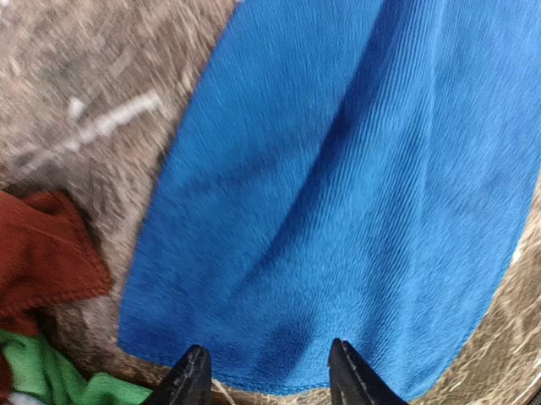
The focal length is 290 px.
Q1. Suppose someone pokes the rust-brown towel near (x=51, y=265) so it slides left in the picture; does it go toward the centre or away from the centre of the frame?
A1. Away from the centre.

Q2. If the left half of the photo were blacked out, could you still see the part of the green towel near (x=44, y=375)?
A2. No.

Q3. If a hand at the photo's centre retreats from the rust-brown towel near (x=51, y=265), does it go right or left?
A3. Right.

